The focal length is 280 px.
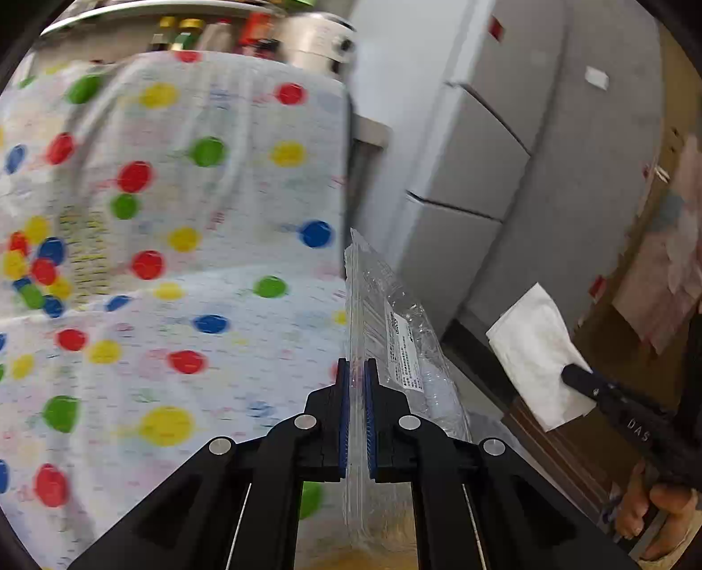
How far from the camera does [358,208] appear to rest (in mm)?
676

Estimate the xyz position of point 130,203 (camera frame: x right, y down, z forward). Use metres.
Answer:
(-0.279, -0.108, 0.255)

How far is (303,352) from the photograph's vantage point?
0.994 feet

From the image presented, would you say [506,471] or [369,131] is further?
[369,131]

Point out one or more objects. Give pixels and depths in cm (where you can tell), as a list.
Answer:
- white balloon-print plastic sheet (175, 264): 33.5 cm
- clear plastic clamshell container (398, 335)

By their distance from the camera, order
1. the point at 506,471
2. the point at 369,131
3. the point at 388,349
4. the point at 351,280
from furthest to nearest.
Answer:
the point at 369,131
the point at 351,280
the point at 388,349
the point at 506,471

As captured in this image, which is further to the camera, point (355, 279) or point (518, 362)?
point (518, 362)

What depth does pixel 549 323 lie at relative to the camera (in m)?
0.19

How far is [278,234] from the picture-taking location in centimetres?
40.7

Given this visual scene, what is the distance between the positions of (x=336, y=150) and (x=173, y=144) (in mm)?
247

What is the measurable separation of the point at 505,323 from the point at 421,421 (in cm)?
18.1

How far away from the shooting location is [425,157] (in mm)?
503

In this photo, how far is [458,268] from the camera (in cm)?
79.8

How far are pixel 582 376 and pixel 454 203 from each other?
0.52 meters

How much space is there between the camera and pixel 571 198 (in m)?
0.68

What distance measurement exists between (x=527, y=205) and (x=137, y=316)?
110.9cm

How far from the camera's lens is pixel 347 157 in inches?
16.43

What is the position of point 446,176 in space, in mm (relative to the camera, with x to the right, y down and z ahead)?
(199, -230, 521)
